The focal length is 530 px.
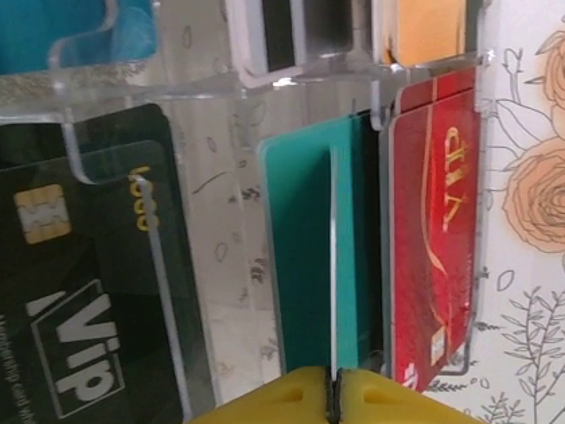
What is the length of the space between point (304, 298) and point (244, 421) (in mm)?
57

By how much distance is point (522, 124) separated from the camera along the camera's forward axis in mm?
162

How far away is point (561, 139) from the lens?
160 mm

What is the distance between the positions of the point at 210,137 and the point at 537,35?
0.12 metres

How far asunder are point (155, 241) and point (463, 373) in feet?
0.46

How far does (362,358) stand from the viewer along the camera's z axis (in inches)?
5.60

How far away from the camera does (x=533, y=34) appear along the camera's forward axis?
152 mm

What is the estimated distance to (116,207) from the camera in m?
0.12

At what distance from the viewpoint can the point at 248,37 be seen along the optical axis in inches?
4.04

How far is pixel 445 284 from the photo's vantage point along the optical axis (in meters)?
0.15

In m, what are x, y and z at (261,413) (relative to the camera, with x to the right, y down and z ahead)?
(-0.003, 0.028, 0.074)

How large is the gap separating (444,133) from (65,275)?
0.10 meters

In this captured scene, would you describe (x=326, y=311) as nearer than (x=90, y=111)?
No

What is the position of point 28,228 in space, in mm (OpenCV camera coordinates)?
(-50, 3, 107)

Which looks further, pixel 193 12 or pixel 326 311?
pixel 193 12

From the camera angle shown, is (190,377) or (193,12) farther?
(193,12)

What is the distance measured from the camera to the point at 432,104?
0.13 metres
